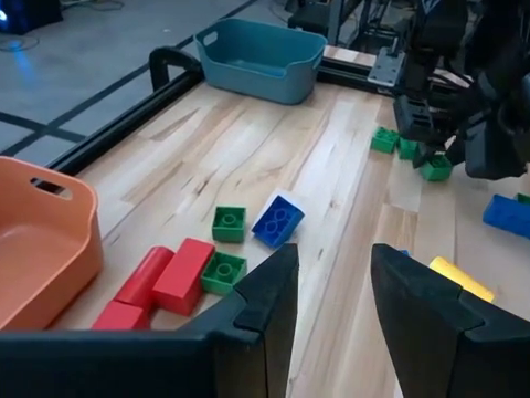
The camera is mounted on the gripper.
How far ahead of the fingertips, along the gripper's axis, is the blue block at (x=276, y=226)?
24.7 centimeters.
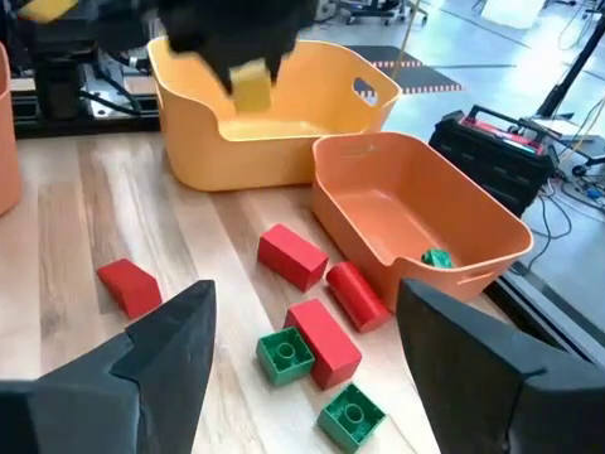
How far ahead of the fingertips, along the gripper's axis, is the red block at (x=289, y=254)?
24.5 centimeters.
